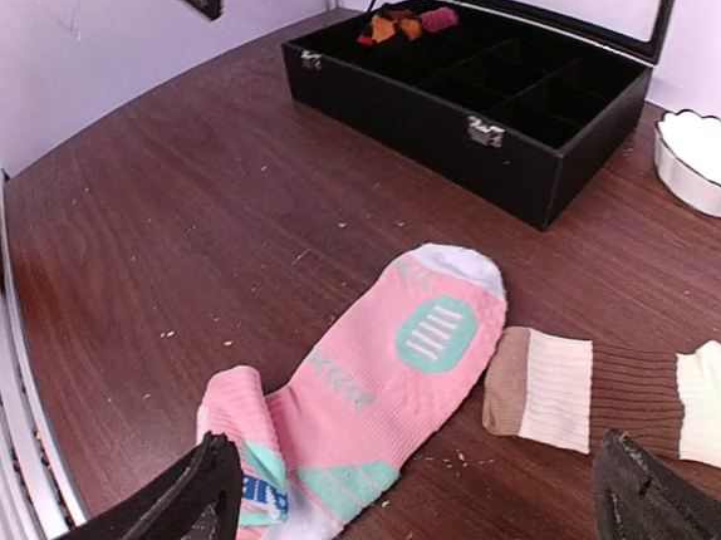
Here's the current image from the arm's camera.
**Question:** Give the lateral move that would center the gripper on the pink sock seen at (400, 361). Answer in inches.
**Answer:** Left: 0.3 inches.

**Question:** What's the spacing between the jaw tips and the small metal latch seen at (490, 135), in inches?
**Answer:** 10.2 inches.

**Question:** Tell me how much farther the gripper must advance to line up with the pink sock seen at (400, 361). Answer in inches.
**Answer:** 5.3 inches.

**Question:** In the wrist camera image, what side-to-side and up-down translation aligns the tool tip with the black box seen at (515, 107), in inches?
**Answer:** Right: 3.8 inches, up: 1.8 inches.

